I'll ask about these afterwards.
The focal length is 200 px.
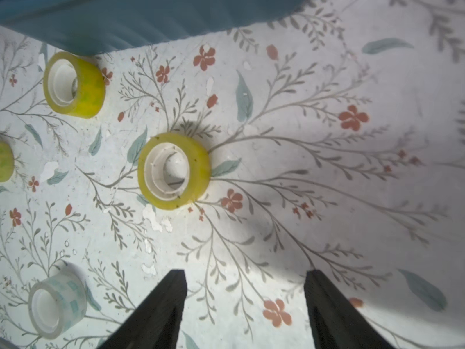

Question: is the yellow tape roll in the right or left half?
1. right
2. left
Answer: 2. left

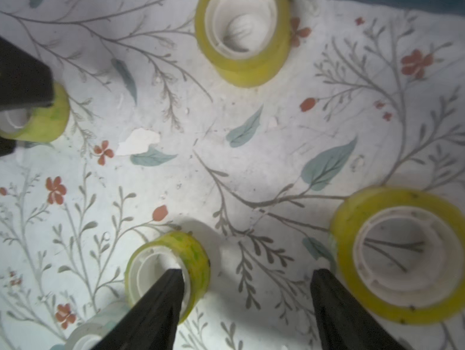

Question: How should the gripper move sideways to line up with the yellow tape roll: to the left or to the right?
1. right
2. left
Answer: 1. right

